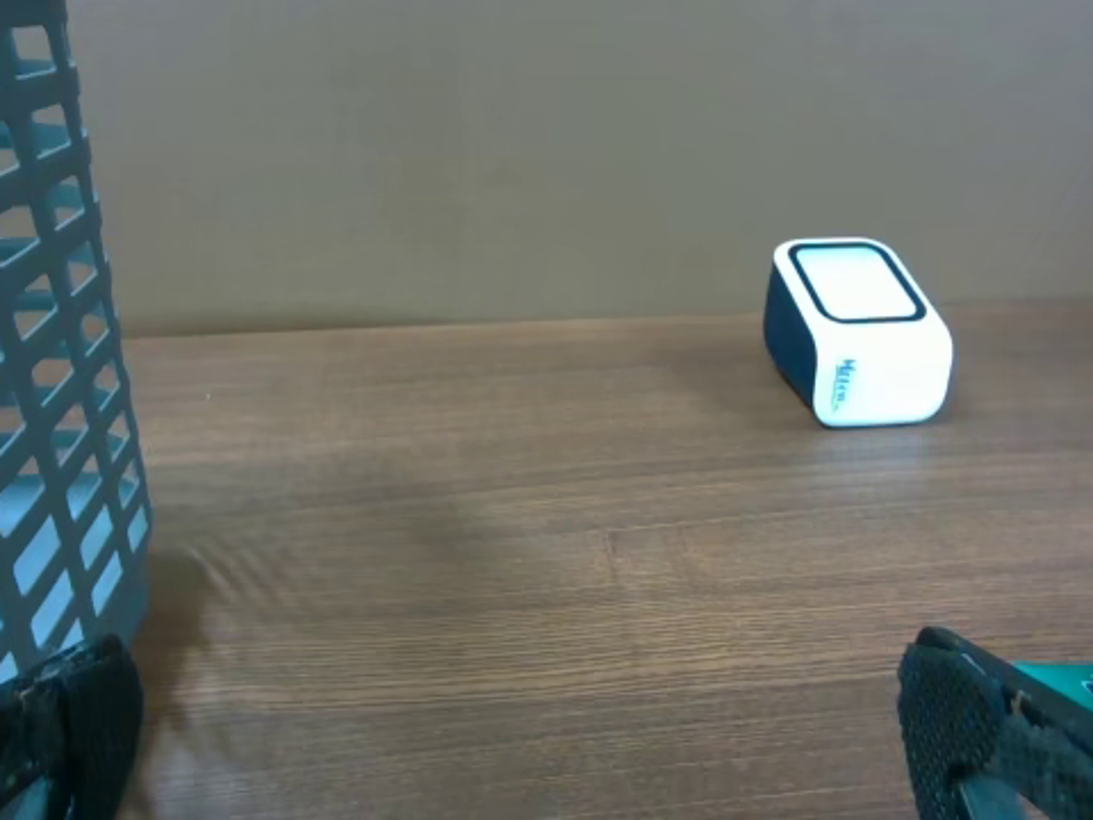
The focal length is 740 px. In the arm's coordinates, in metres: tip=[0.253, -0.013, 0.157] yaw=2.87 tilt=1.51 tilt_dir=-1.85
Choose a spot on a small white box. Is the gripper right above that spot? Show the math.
Small white box: pixel (857, 340)
Where the gripper would land: below the image
Offset right in the image: about 0.201 m
Offset up in the image: about 0.345 m
Image right, in the arm's axes = (cos(yaw), sin(yaw)) = (cos(2.87), sin(2.87)) = (-0.963, 0.268)
Image up, in the arm's axes = (-sin(yaw), cos(yaw)) = (-0.268, -0.963)
Move = offset right * image right + offset up * image up = 0.201 * (-0.963, 0.268) + 0.345 * (-0.268, -0.963) = (-0.286, -0.278) m
New position = tip + move = (0.253, -0.013) + (-0.286, -0.278) = (-0.033, -0.291) m
Distance to move = sqrt((-0.286)^2 + (-0.278)^2) = 0.399 m
Lined up (within 0.02 m)? 0.399 >= 0.02, so no
